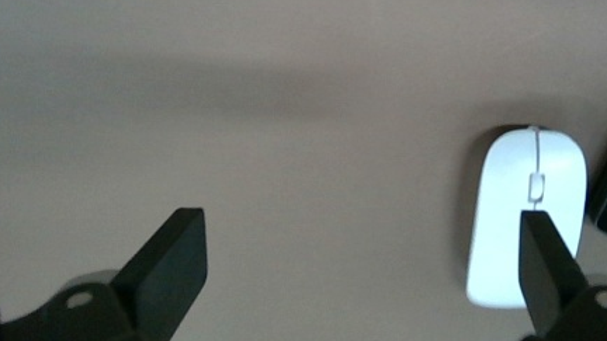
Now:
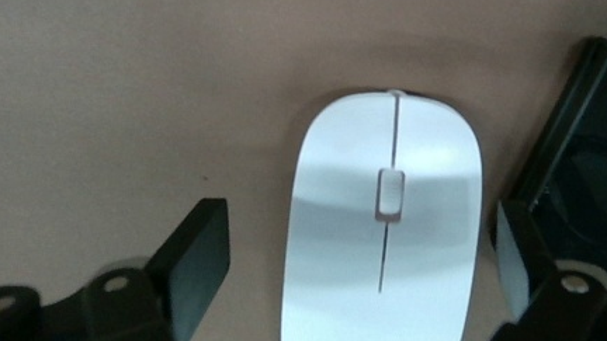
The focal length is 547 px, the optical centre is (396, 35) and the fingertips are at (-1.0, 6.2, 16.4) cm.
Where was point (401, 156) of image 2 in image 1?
[542, 166]
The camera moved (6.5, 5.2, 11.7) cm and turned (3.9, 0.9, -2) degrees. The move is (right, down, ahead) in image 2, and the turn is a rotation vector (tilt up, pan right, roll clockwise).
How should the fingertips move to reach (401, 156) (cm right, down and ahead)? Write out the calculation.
Match in image 1: (542, 166)
Lens distortion: small
With the camera's turn undone = (542, 166) rotated by (-3.9, -0.9, 2) degrees = (530, 210)
Parallax in x = 530 - 401 = 129 px
Pixels from centre = 530 - 396 = 134 px
Depth = (focal length * move right - pixels from centre * move ahead) / parallax = (547 * 6.5 - 134 * 11.7) / 129 = (3555.5 - 1567.8) / 129 = 1987.7 / 129 = 15.4 cm
Right of the camera = (x - centre x) * depth / focal length = (401 - 396) * 15.4 / 547 = 0.1 cm
Down from the camera = (y - centre y) * depth / focal length = (156 - 35) * 15.4 / 547 = 3.4 cm
From the fingertips = (right, down, depth) - fingertips = (0.1, 3.4, 15.4) - (-1.0, 6.2, 16.4) = (1.1, -2.8, -1.0) cm
Is that point where the fingertips would close? no
